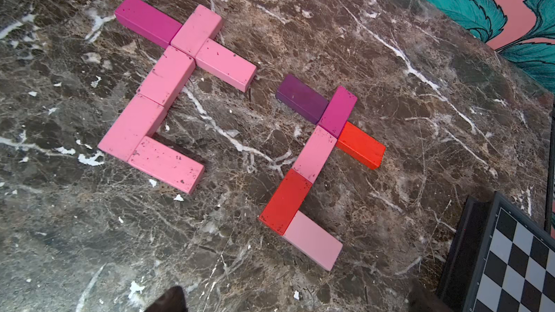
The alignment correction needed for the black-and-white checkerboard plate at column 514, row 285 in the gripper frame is 252 mm right and 153 mm down.
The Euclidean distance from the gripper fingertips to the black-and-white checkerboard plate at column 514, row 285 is 320 mm.
